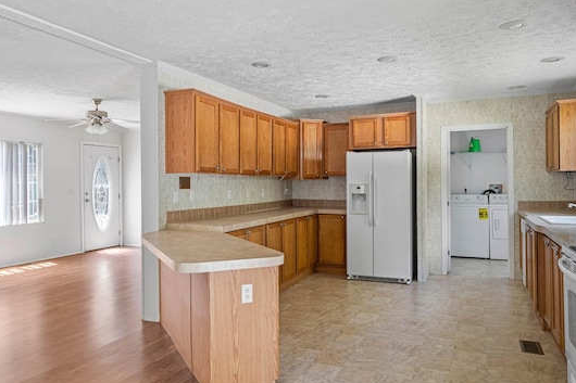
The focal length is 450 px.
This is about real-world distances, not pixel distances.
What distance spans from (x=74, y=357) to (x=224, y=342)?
1.42 meters

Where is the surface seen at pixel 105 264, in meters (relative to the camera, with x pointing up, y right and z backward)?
(-1.18, -2.94, -7.05)

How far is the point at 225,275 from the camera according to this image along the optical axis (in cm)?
264

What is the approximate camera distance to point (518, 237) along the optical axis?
19.4 ft

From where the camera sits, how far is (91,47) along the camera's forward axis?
11.7 feet

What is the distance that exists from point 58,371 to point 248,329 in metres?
1.44

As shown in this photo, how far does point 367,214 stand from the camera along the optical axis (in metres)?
5.88

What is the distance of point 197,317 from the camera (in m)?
2.86

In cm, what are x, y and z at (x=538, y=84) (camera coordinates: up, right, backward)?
(125, 290, -533)

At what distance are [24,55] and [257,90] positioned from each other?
8.35ft

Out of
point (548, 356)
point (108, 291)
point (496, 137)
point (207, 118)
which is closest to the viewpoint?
point (548, 356)

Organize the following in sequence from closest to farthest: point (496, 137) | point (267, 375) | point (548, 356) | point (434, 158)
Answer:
point (267, 375) < point (548, 356) < point (434, 158) < point (496, 137)

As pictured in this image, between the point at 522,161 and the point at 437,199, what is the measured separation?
114 centimetres

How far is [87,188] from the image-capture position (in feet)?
26.9

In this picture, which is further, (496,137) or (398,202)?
(496,137)

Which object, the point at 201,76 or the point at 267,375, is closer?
the point at 267,375

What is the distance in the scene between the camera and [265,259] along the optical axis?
8.70 ft

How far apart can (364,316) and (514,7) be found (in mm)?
2847

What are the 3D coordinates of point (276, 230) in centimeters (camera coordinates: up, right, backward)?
(-46, -14, -529)

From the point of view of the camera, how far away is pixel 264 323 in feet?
9.07

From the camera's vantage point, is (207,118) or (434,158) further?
(434,158)

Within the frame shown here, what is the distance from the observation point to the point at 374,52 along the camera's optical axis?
396cm

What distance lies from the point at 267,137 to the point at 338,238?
1775mm
